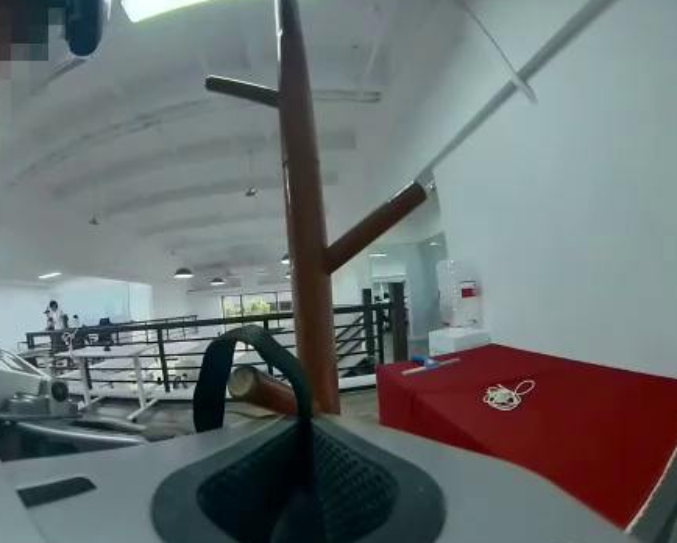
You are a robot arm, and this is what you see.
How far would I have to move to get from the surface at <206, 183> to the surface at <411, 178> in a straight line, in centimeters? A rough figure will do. 385 centimeters
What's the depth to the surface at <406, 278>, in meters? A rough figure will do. 5.12 meters
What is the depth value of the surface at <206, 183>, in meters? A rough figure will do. 4.13 meters
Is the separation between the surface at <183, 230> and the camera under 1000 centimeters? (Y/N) Y
